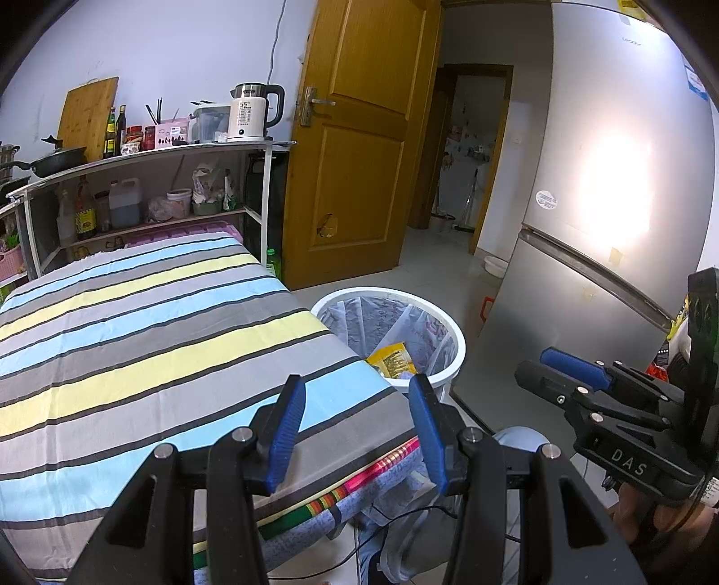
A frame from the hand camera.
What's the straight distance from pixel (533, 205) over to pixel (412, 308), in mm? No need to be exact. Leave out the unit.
421

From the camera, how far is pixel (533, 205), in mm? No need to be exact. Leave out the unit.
544

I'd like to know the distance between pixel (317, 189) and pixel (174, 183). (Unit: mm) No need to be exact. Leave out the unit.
725

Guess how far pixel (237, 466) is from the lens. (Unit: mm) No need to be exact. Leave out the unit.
62

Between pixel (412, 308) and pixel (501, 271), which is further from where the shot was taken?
pixel (501, 271)

